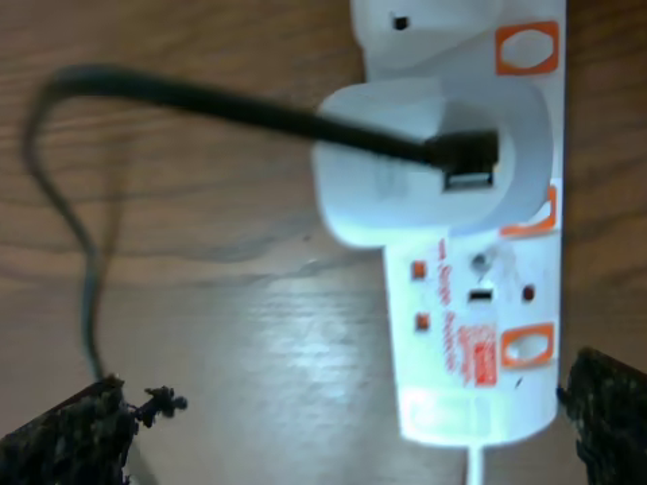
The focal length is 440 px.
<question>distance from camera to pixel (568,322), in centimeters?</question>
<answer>I'd say 19.0 centimeters.</answer>
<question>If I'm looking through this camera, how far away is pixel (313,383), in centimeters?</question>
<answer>Approximately 22.7 centimeters.</answer>
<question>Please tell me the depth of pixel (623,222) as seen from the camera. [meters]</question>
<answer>Pixel (623,222) sits about 0.173 meters away.</answer>
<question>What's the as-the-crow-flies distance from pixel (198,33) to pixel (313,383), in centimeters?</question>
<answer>roughly 17.5 centimeters</answer>
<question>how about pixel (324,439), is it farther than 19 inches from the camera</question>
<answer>no</answer>
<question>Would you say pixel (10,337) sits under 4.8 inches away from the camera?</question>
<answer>no</answer>
